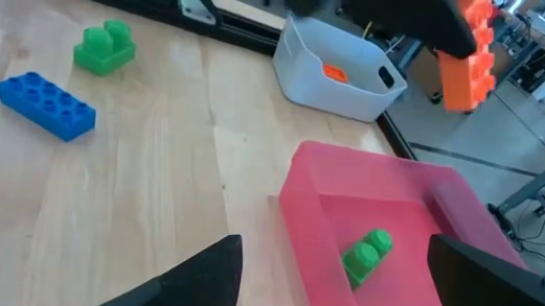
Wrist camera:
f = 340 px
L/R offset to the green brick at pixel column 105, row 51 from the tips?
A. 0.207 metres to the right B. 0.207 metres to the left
B

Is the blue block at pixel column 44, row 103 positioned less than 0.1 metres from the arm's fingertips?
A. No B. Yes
A

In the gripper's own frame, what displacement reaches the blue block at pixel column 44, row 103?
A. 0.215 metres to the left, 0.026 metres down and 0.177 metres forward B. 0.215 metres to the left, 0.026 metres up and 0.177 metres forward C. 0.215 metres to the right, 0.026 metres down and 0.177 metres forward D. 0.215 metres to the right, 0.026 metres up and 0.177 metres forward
B

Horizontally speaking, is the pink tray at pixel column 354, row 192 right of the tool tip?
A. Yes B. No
A

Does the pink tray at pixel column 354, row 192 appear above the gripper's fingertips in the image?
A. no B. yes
B

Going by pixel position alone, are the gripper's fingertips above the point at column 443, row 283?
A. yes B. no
A

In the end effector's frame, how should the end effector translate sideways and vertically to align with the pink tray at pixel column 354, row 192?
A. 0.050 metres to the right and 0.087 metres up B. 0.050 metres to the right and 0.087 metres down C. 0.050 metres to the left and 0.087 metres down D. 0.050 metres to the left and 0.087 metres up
B

